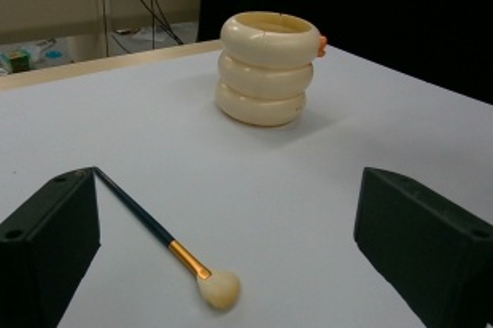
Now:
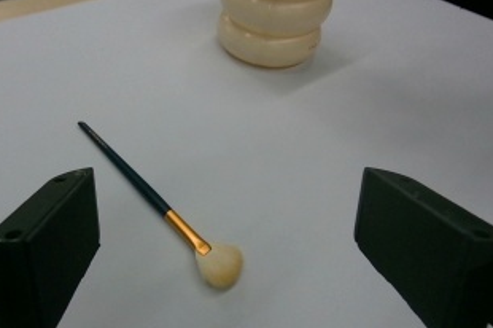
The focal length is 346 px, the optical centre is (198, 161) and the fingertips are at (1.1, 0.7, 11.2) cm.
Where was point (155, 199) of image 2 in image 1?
[159, 230]
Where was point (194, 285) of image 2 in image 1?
[196, 308]
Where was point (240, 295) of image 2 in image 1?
[241, 315]
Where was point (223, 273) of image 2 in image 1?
[223, 295]
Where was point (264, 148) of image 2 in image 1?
[260, 191]
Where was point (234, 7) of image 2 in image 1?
[230, 75]
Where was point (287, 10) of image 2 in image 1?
[275, 77]
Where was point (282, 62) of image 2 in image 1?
[273, 122]
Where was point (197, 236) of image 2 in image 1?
[199, 263]
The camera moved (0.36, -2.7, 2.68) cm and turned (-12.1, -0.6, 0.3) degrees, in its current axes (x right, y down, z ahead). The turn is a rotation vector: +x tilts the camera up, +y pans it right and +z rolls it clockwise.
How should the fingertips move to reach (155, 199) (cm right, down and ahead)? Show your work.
Match in image 1: (159, 230)
Lens distortion: small
Without the rotation = (159, 230) rotated by (12.1, 0.6, -0.3) degrees = (164, 156)
Parallax in y = 156 − 199 = -43 px
Pixels from centre = 156 − 161 = -5 px
Depth = (focal length × move down − pixels from centre × move ahead) ÷ parallax = (346 × (-2.7) − (-5) × 2.68) ÷ (-43) = (-934.2 − (-13.4)) ÷ (-43) = -920.8 ÷ (-43) = 21.4 cm
Right of the camera = (x − centre x) × depth ÷ focal length = (155 − 198) × 21.4 ÷ 346 = -2.7 cm
Down from the camera = (y − centre y) × depth ÷ focal length = (199 − 161) × 21.4 ÷ 346 = 2.4 cm
Offset = (right, down, depth) − fingertips = (-2.7, 2.4, 21.4) − (1.1, 0.7, 11.2) = (-3.8, 1.7, 10.2) cm
Would closing now pinch that exact spot? no
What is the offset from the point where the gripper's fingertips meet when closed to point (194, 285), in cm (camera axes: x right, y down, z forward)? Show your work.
Match in image 1: (196, 308)
Lens distortion: small
Without the rotation = (196, 308) rotated by (12.1, 0.6, -0.3) degrees = (200, 228)
Parallax in y = 228 − 285 = -57 px
Pixels from centre = 228 − 161 = 67 px
Depth = (focal length × move down − pixels from centre × move ahead) ÷ parallax = (346 × (-2.7) − 67 × 2.68) ÷ (-57) = (-934.2 − 179.56) ÷ (-57) = -1113.76 ÷ (-57) = 19.5 cm
Right of the camera = (x − centre x) × depth ÷ focal length = (194 − 198) × 19.5 ÷ 346 = -0.2 cm
Down from the camera = (y − centre y) × depth ÷ focal length = (285 − 161) × 19.5 ÷ 346 = 7.0 cm
Offset = (right, down, depth) − fingertips = (-0.2, 7.0, 19.5) − (1.1, 0.7, 11.2) = (-1.3, 6.3, 8.3) cm
Would closing now pinch that exact spot? no
